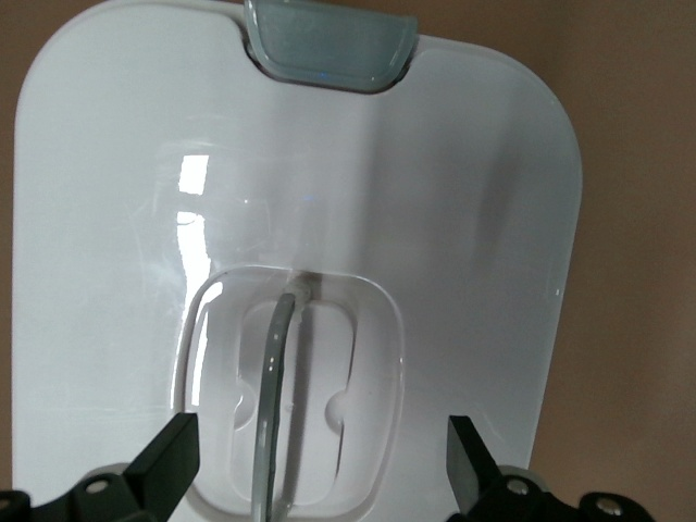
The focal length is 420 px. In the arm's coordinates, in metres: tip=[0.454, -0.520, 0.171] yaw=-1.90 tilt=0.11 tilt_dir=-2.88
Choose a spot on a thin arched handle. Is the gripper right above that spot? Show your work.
Thin arched handle: pixel (272, 404)
Where the gripper would land: (324, 378)
Gap right in the picture ~ -0.025 m
Gap up in the picture ~ -0.007 m
Picture right, in the arm's axes = (cos(yaw), sin(yaw)) = (cos(-1.90), sin(-1.90)) = (-0.323, -0.946)
Picture up, in the arm's axes = (-sin(yaw), cos(yaw)) = (0.946, -0.323)
Move = gap right * picture right + gap up * picture up = -0.025 * (-0.323, -0.946) + (-0.007) * (0.946, -0.323) = (0.001, 0.026) m
Goal = tip + move = (0.454, -0.520) + (0.001, 0.026) = (0.455, -0.494) m
Distance to move = sqrt(0.001**2 + 0.026**2) = 0.026 m
Lined up (within 0.02 m)? 0.026 >= 0.02, so no
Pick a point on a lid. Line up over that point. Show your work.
Lid: pixel (435, 196)
Where the gripper would land: (324, 378)
Gap right in the picture ~ 0.056 m
Gap up in the picture ~ 0.086 m
Picture right, in the arm's axes = (cos(yaw), sin(yaw)) = (cos(-1.90), sin(-1.90)) = (-0.323, -0.946)
Picture up, in the arm's axes = (-sin(yaw), cos(yaw)) = (0.946, -0.323)
Move = gap right * picture right + gap up * picture up = 0.056 * (-0.323, -0.946) + 0.086 * (0.946, -0.323) = (0.063, -0.081) m
Goal = tip + move = (0.454, -0.520) + (0.063, -0.081) = (0.517, -0.601) m
Distance to move = sqrt(0.063**2 + (-0.081)**2) = 0.103 m
Lined up already (within 0.02 m)? 0.103 >= 0.02, so no
